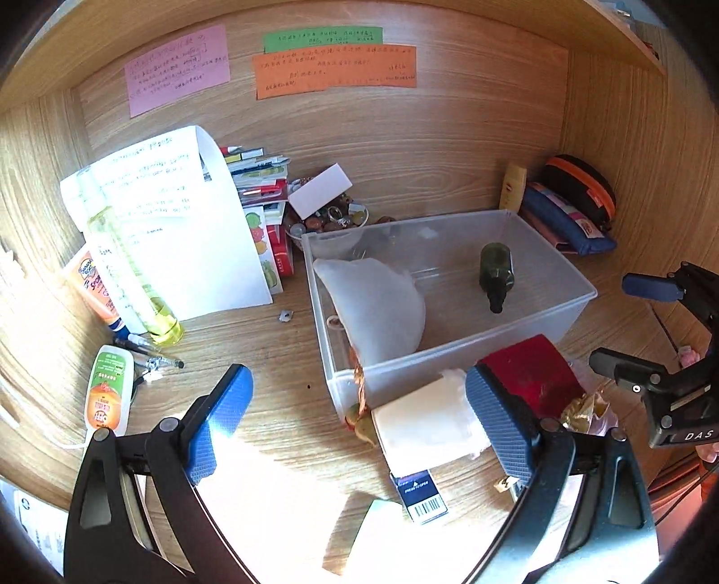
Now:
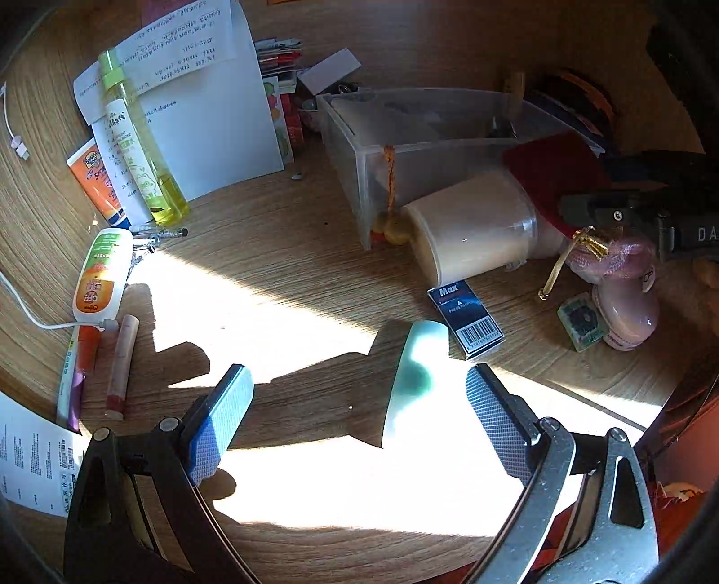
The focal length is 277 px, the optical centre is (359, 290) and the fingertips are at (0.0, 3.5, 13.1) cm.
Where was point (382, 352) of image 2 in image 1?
[348, 517]
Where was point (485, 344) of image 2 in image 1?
[432, 516]
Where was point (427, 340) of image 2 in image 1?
[381, 518]
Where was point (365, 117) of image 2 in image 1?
[346, 288]
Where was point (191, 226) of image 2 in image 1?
[187, 357]
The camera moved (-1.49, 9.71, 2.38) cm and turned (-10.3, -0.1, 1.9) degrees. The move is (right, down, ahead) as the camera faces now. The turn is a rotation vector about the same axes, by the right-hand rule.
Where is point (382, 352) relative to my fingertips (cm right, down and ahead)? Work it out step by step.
Match in image 1: (348, 517)
Lens distortion: too large to triangulate
Depth by eye ~ 15.0 cm
Right of the camera = (x - centre x) * depth / focal length = (382 - 359) * 15.0 / 277 = 1.2 cm
Down from the camera = (y - centre y) * depth / focal length = (352 - 290) * 15.0 / 277 = 3.4 cm
Offset = (right, down, depth) - fingertips = (1.2, 3.4, 15.0) - (0.0, 3.5, 13.1) = (1.2, -0.1, 1.9) cm
Is that point where the fingertips would close? no
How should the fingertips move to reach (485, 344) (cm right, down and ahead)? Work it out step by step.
Match in image 1: (432, 516)
Lens distortion: too large to triangulate
Depth by eye ~ 13.7 cm
Right of the camera ~ 6.8 cm
Down from the camera ~ 2.9 cm
Offset = (right, down, depth) - fingertips = (6.8, 2.9, 13.7) - (0.0, 3.5, 13.1) = (6.8, -0.6, 0.6) cm
Is that point where the fingertips would close? no
